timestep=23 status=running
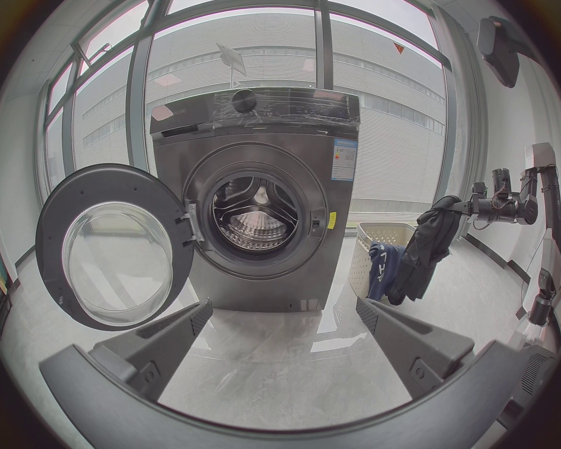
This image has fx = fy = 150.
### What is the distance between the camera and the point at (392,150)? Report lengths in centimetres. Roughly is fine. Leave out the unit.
107

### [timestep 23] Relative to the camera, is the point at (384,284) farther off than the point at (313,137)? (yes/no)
yes

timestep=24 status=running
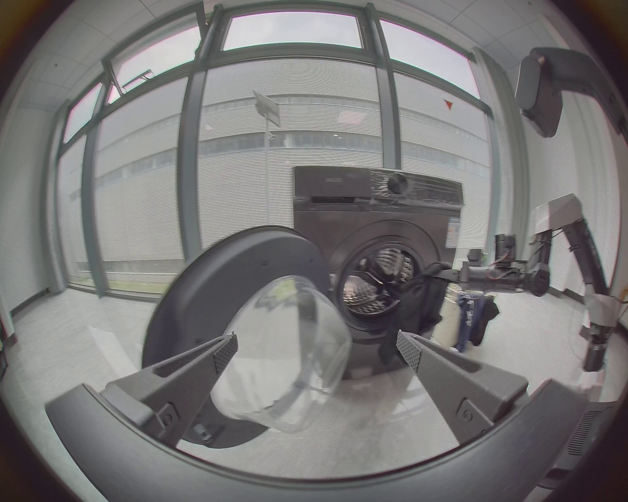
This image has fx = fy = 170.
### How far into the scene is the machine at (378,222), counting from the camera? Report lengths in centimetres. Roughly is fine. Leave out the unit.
47

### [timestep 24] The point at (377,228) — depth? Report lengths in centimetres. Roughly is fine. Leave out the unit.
48

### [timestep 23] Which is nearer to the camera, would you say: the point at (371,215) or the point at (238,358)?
point at (238,358)

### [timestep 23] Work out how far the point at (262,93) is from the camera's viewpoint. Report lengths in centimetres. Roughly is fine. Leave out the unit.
30

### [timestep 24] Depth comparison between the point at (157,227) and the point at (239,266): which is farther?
point at (157,227)

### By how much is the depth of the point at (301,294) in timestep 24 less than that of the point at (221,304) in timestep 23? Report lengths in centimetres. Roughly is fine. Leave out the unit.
33

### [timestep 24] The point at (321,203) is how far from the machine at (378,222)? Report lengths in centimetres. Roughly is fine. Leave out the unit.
17

